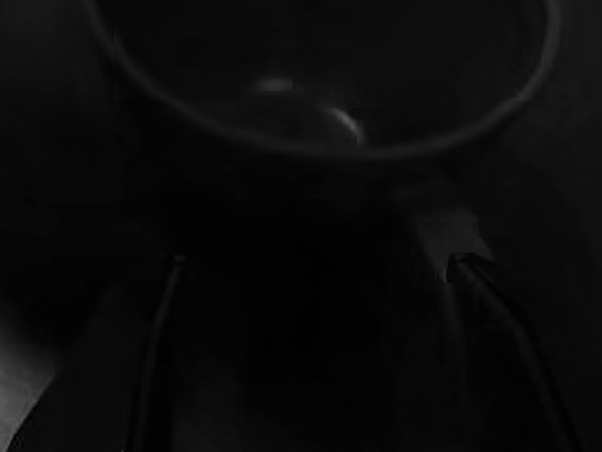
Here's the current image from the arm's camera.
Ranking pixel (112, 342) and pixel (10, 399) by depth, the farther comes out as pixel (10, 399).
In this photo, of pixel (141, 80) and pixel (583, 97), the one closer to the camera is pixel (141, 80).
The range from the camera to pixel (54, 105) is 234 millimetres.
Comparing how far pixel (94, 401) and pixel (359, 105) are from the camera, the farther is pixel (359, 105).
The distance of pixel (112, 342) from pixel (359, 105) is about 159 millimetres.
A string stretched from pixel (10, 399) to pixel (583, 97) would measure 203 millimetres.
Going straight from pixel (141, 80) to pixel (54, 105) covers 98 millimetres.
